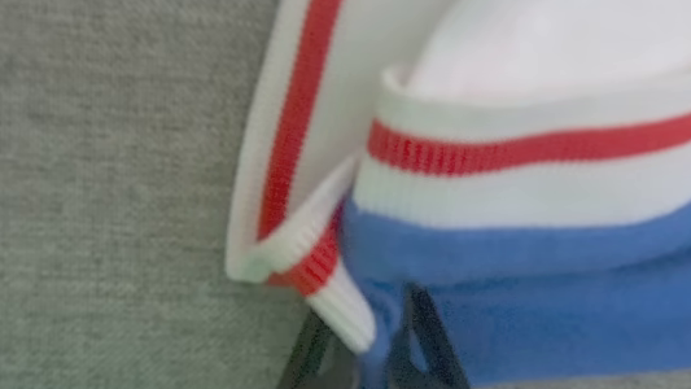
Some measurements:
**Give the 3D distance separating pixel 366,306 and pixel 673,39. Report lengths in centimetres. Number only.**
6.1

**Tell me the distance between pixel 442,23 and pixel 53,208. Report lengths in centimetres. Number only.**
6.1

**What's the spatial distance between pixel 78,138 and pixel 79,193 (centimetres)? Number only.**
0.8

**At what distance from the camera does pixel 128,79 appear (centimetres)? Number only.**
9.3

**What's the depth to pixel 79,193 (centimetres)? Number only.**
9.2

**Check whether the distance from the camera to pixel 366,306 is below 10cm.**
Yes

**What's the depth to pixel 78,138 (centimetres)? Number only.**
9.2

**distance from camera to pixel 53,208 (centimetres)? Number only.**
9.2

